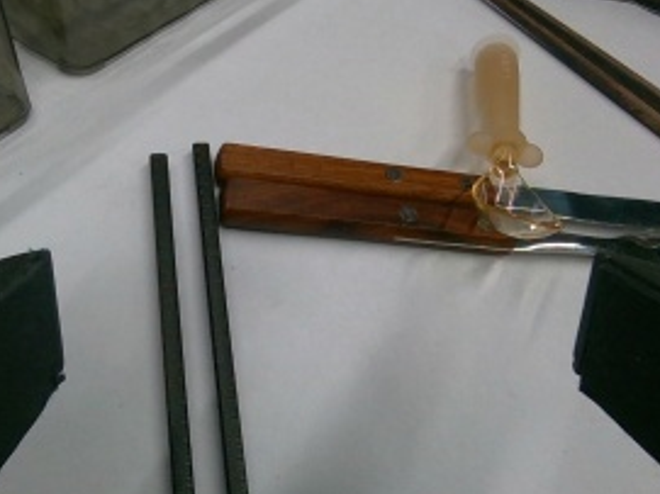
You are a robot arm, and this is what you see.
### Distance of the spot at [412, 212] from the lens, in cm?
18.0 centimetres

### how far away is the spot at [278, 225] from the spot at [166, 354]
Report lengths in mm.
55 millimetres

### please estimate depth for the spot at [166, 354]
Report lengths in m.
0.141 metres

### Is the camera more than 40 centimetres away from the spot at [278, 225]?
no

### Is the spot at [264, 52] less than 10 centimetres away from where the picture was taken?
no

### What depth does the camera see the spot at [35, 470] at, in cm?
11.9 centimetres

